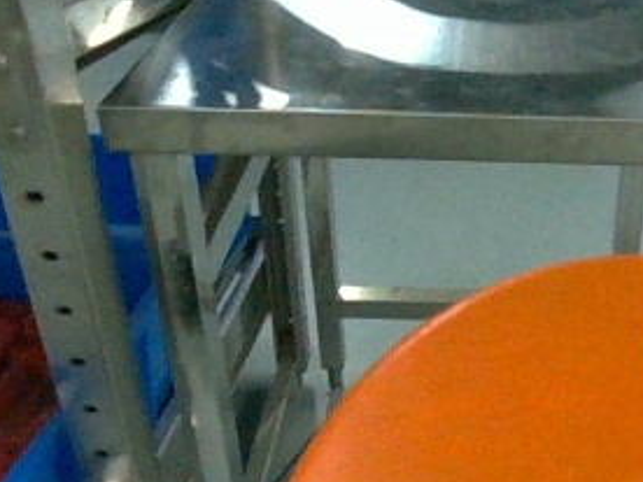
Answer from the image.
Operator: Am I right that the surface at x=64, y=8 is closer to the camera than the surface at x=443, y=459, or not? Format: JSON
Robot: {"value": false}
Operator: Am I right that the surface at x=457, y=152 is closer to the camera than the surface at x=80, y=420, or not? Format: JSON
Robot: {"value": true}
Operator: Less than 53 in between the lens and the surface at x=220, y=115? Format: JSON
Robot: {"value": true}
Operator: what depth is the surface at x=133, y=129 at
Measure in inches. Format: JSON
Robot: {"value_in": 28.0}
Operator: What's the camera depth reading for the surface at x=15, y=180? Measure in inches. Format: JSON
Robot: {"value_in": 26.3}
Operator: how far away is the surface at x=443, y=459 from the surface at x=64, y=8
Measure in inches. Format: JSON
Robot: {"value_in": 26.2}
Operator: Distance from the surface at x=80, y=420 to the surface at x=15, y=180? Measure in inches. Format: JSON
Robot: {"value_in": 8.8}
